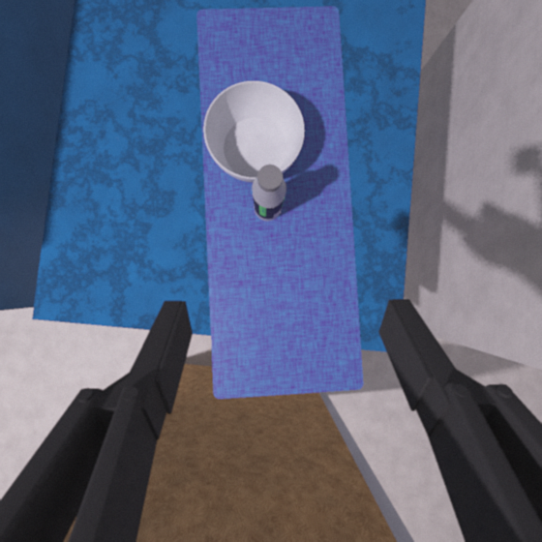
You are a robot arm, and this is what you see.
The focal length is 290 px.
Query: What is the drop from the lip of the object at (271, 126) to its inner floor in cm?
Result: 6 centimeters
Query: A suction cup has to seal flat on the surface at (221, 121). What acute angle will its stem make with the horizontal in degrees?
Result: 22 degrees
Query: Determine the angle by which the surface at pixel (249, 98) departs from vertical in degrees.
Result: 18 degrees
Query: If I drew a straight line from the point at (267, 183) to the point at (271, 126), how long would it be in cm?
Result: 20 centimeters
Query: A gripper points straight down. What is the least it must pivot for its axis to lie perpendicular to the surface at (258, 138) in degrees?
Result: 0 degrees
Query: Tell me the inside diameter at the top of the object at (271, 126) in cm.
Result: 14 centimeters
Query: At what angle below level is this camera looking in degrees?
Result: 87 degrees
